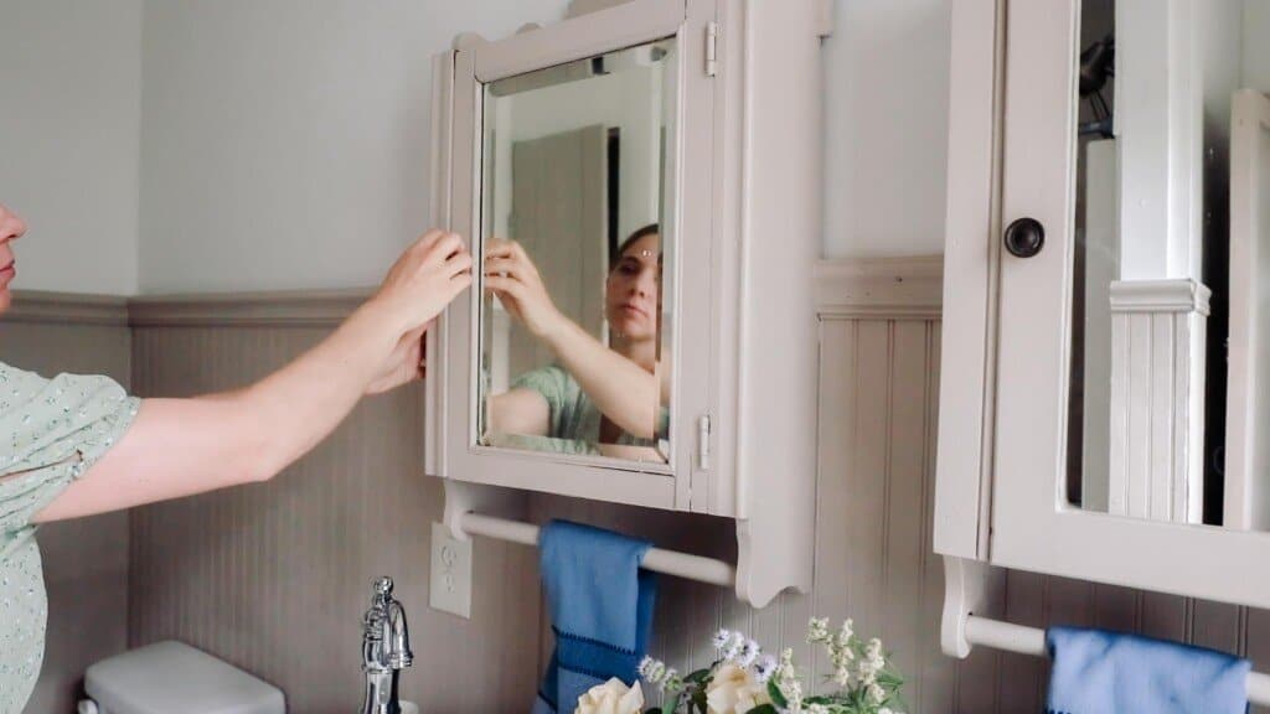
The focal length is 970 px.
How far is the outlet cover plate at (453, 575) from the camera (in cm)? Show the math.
Edge pixels: (447, 525), (445, 612)
Real size ~ 11.2 cm
Size in the image = sqrt((447 - 445)**2 + (612 - 525)**2) = 87 px
Depth = focal length * real size / size in the image = 970 * 11.2 / 87 = 124.9 cm
